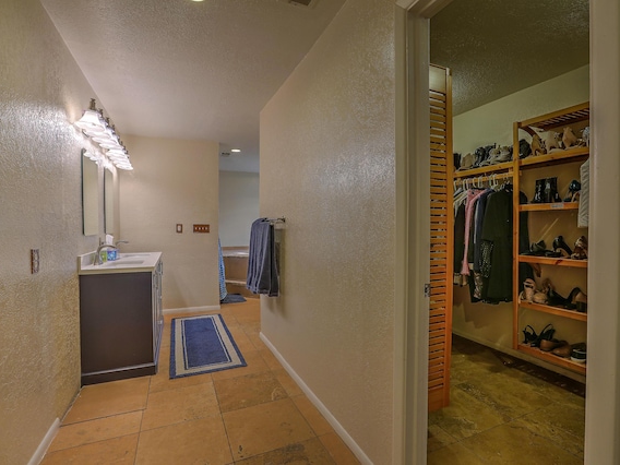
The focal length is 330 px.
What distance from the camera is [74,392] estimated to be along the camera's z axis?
2286 mm

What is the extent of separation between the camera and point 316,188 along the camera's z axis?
2.16 meters

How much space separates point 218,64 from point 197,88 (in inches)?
19.7

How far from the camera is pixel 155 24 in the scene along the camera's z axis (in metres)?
1.91

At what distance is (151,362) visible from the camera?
2.67 m

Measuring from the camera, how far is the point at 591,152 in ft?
2.30

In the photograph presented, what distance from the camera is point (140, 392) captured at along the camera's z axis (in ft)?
7.84

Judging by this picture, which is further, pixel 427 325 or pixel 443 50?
pixel 443 50

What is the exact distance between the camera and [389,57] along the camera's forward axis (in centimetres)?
142

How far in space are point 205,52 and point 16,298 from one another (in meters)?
1.78

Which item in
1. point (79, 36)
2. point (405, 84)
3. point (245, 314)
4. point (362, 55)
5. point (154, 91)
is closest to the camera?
point (405, 84)

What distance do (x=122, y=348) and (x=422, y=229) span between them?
8.13 ft

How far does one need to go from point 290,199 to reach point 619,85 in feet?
6.89

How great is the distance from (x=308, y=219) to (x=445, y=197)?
901 millimetres

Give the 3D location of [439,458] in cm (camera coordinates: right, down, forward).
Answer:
(66, 116, 166)

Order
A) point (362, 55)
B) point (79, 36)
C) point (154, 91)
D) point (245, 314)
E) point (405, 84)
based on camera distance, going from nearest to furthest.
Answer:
point (405, 84), point (362, 55), point (79, 36), point (154, 91), point (245, 314)

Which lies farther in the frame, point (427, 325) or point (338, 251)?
point (338, 251)

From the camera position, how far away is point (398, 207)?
135 cm

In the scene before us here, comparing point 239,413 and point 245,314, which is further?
point 245,314

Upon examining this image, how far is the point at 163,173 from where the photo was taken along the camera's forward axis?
14.4 ft

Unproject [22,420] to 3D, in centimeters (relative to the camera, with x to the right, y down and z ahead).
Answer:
(-131, 86, 152)

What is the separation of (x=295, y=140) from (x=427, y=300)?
161 centimetres

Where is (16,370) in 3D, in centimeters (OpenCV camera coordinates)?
(-129, 61, 147)
